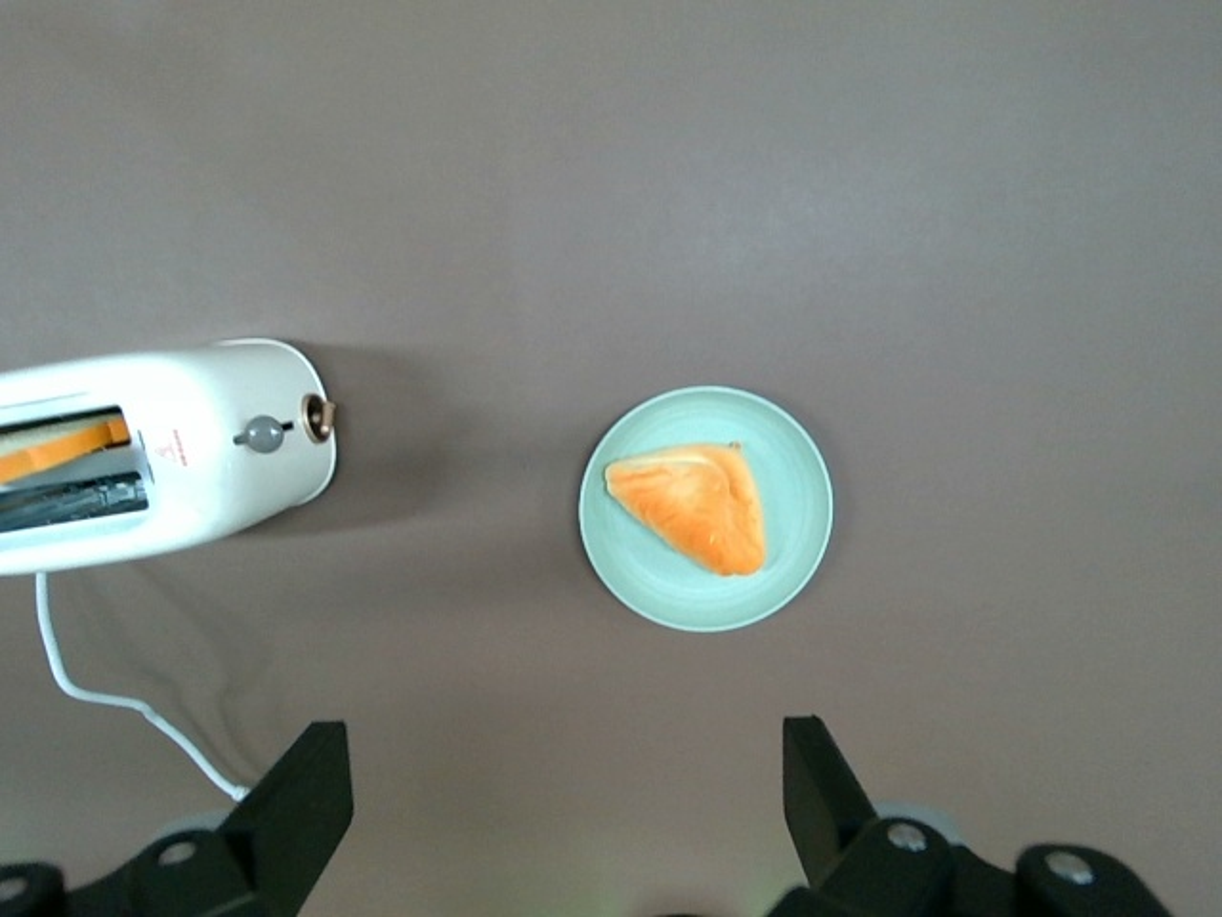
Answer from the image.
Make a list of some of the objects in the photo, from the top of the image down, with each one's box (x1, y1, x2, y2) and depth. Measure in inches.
white toaster: [0, 338, 336, 575]; 17.9 in
light green plate: [579, 386, 832, 632]; 23.9 in
toasted bread slice: [605, 443, 766, 575]; 21.9 in

